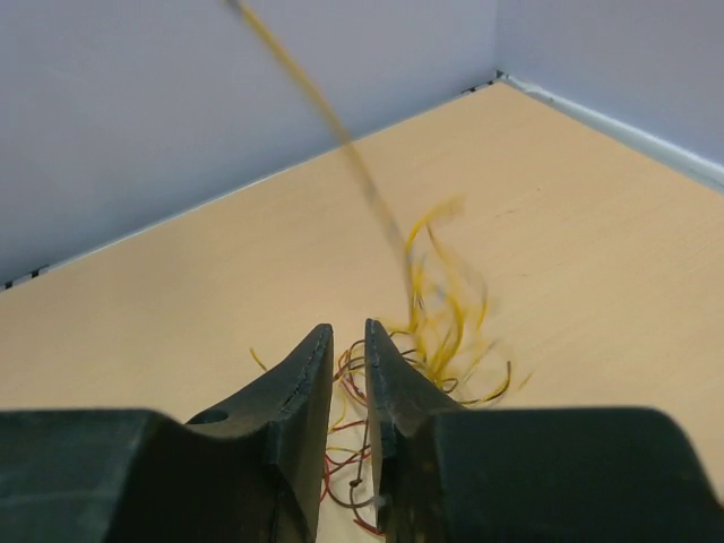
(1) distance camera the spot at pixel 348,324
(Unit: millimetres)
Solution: It's roughly 365mm from the lens.
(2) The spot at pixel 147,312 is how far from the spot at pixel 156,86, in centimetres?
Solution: approx 24.1cm
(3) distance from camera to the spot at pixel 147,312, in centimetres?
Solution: Its depth is about 41.7cm.
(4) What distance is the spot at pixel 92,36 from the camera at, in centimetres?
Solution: 42.1cm or so.
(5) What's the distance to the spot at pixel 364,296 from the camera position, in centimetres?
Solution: Depth: 38.2cm.
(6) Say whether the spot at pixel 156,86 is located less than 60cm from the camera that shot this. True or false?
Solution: true
